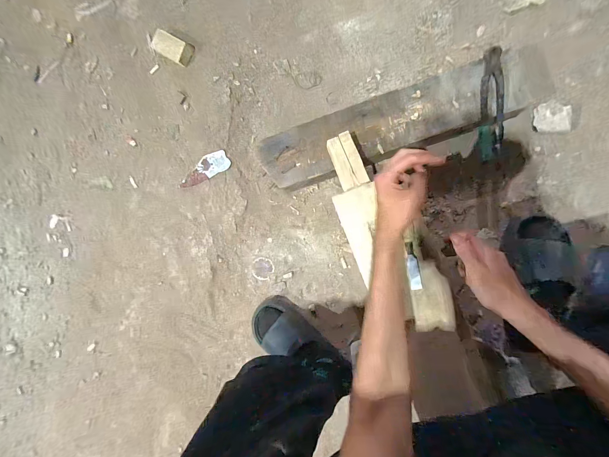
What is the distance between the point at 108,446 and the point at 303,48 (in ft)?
3.62

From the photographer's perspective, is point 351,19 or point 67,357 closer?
point 351,19

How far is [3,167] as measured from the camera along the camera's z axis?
79.2 centimetres

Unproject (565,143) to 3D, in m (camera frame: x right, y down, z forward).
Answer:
(0.531, -0.172, 0.564)

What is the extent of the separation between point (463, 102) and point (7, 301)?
126.8cm

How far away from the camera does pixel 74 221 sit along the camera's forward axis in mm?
761

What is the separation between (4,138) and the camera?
0.79 m

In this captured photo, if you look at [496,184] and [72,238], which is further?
[72,238]

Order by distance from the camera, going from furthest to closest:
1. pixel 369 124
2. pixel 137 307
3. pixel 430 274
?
pixel 137 307
pixel 369 124
pixel 430 274

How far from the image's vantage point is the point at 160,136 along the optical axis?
711 mm

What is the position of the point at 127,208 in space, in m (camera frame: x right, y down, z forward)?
(-0.465, -0.053, 0.739)

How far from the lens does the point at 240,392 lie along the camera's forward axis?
15.69 inches

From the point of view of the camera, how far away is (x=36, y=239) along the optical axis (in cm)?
78.9

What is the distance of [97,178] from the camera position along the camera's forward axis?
2.433ft

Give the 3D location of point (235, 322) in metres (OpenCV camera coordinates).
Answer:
(-0.169, 0.229, 0.684)

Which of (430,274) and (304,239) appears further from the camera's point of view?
(304,239)

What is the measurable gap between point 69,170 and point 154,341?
0.52m

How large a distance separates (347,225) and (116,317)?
63.5 centimetres

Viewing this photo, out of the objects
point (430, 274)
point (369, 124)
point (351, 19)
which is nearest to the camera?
point (430, 274)

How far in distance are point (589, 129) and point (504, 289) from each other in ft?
1.50

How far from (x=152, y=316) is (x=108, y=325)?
12.4 centimetres

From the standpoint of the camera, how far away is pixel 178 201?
70.0 cm

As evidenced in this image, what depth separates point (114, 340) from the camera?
729 mm
